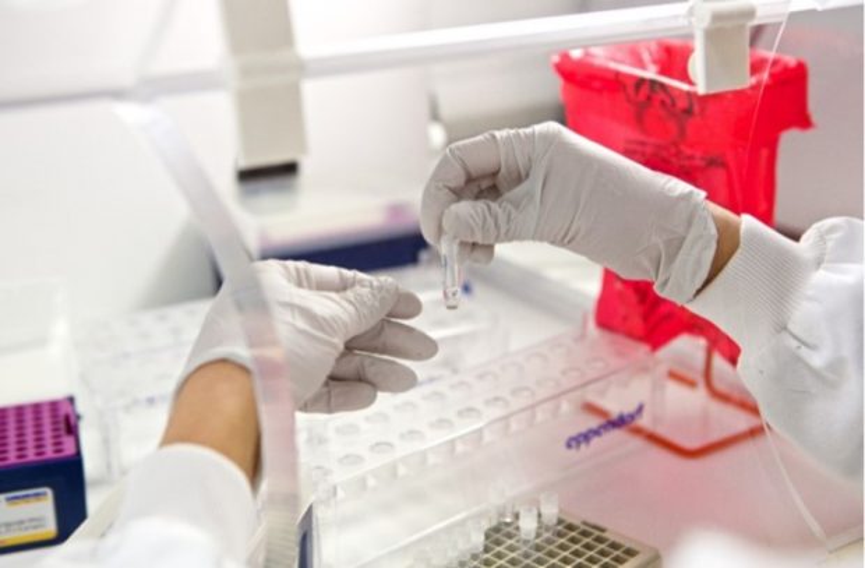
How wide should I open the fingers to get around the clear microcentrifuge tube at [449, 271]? 0.011 m
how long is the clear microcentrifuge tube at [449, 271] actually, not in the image 0.046 m
